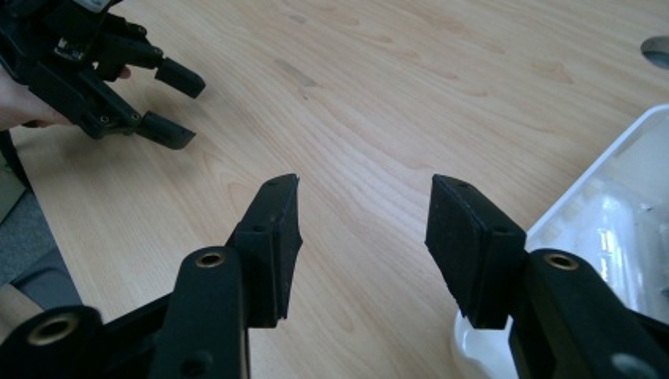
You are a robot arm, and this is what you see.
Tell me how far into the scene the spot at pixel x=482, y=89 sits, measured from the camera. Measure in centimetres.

Roughly 31.1 cm

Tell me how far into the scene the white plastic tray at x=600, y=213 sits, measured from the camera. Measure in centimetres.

Roughly 23.6 cm

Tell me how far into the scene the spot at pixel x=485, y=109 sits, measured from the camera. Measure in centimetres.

Roughly 29.9 cm

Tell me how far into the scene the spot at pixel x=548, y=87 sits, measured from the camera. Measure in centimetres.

Roughly 30.5 cm

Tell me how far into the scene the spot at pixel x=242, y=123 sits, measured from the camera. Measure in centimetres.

Roughly 32.3 cm

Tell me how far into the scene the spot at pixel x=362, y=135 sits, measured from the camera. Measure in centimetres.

Roughly 30.0 cm

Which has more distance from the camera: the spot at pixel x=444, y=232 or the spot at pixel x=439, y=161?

The spot at pixel x=439, y=161

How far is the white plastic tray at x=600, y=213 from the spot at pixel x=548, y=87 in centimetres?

Roughly 12.8 cm

